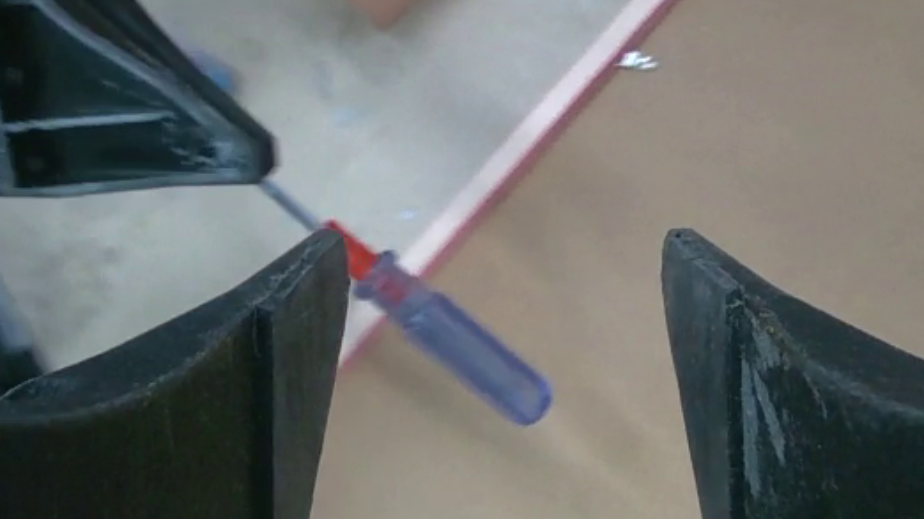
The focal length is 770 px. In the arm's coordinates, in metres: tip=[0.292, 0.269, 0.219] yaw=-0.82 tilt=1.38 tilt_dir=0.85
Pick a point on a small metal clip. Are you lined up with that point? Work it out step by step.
Small metal clip: pixel (632, 62)
Where the gripper would land, going straight down: (732, 397)
Error right in the picture ~ -0.027 m
Error up in the picture ~ 0.162 m
Picture right, in the arm's axes = (cos(yaw), sin(yaw)) = (cos(-0.82), sin(-0.82)) = (0.682, -0.731)
Picture up, in the arm's axes = (-sin(yaw), cos(yaw)) = (0.731, 0.682)
Move = error right * picture right + error up * picture up = -0.027 * (0.682, -0.731) + 0.162 * (0.731, 0.682) = (0.100, 0.130) m
Goal = tip + move = (0.292, 0.269) + (0.100, 0.130) = (0.392, 0.399) m
Distance to move = sqrt(0.100**2 + 0.130**2) = 0.164 m
Lined up (within 0.02 m)? 0.164 >= 0.02, so no
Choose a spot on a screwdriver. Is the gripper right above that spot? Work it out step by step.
Screwdriver: pixel (439, 328)
Where the gripper would land, going straight down: (732, 397)
Error right in the picture ~ -0.078 m
Error up in the picture ~ 0.015 m
Picture right, in the arm's axes = (cos(yaw), sin(yaw)) = (cos(-0.82), sin(-0.82)) = (0.682, -0.731)
Picture up, in the arm's axes = (-sin(yaw), cos(yaw)) = (0.731, 0.682)
Move = error right * picture right + error up * picture up = -0.078 * (0.682, -0.731) + 0.015 * (0.731, 0.682) = (-0.042, 0.067) m
Goal = tip + move = (0.292, 0.269) + (-0.042, 0.067) = (0.250, 0.336) m
Distance to move = sqrt((-0.042)**2 + 0.067**2) = 0.079 m
Lined up (within 0.02 m)? 0.079 >= 0.02, so no
